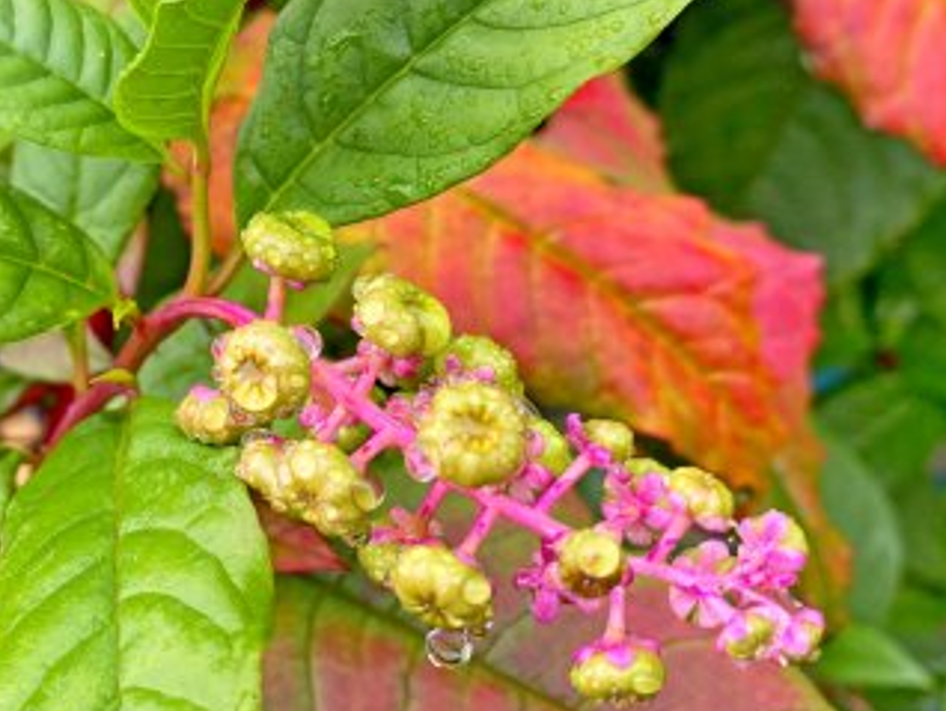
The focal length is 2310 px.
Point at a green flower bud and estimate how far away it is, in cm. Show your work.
Pixel: (474, 432)
Opposite edges: (432, 394), (516, 471)
Size in the image = √((516 − 432)² + (471 − 394)²) = 114 px
Real size ≈ 1.2 cm
Depth = focal length × real size / size in the image = 2310 × 1.2 / 114 = 24.3 cm
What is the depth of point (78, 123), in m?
0.284
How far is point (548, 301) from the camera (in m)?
0.362
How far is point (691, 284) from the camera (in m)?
0.362
